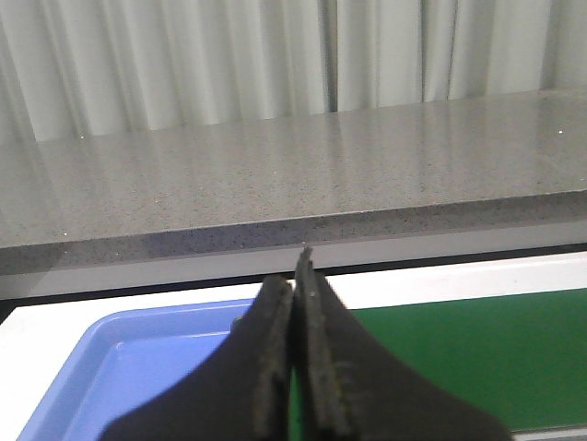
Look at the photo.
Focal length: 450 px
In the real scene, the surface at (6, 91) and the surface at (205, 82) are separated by 0.53 meters, point to point.
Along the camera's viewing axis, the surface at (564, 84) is 1.19 meters out.
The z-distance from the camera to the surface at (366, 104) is 1.20 meters.
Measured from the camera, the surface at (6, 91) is 1.18 meters away.
